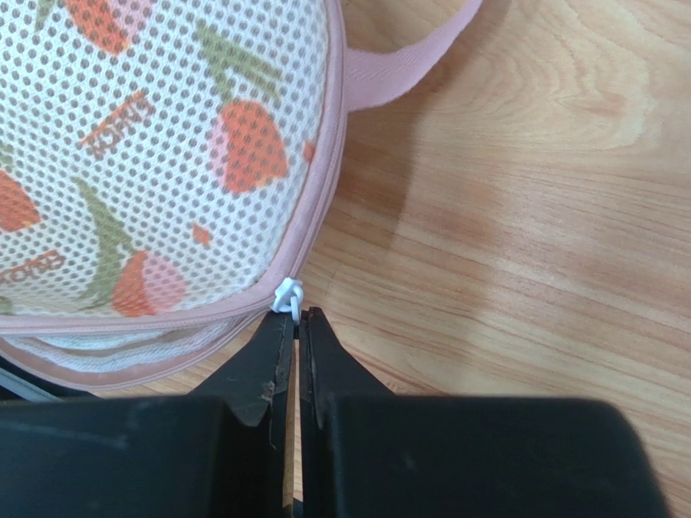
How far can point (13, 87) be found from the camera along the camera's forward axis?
12.4 cm

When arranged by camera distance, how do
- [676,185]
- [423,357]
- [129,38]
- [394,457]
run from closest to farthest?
[394,457], [129,38], [676,185], [423,357]

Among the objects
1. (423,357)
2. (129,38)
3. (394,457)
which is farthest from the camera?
(423,357)

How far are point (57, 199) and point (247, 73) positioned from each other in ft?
0.22

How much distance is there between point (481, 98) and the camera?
0.16 meters

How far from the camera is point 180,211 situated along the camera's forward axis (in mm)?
131

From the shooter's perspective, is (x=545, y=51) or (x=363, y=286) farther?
(x=363, y=286)

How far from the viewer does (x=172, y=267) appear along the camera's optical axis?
135mm

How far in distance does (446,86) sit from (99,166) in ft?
0.35

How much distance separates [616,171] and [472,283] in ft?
0.17

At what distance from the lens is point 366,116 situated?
164mm

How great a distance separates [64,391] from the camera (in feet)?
0.72

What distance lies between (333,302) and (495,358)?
58mm

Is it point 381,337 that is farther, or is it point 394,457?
point 381,337

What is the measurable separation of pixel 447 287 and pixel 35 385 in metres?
0.20

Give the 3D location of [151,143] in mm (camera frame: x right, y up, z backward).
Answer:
(-51, 30, -126)

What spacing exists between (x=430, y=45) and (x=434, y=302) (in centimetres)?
8.2

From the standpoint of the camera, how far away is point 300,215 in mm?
129

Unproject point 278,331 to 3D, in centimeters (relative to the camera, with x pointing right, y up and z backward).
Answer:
(-1.6, -1.7, -11.7)

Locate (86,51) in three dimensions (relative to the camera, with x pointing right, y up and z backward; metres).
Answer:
(-0.066, 0.053, -0.120)

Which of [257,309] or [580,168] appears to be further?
[580,168]

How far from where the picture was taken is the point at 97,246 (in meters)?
0.14

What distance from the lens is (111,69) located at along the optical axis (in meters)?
0.12
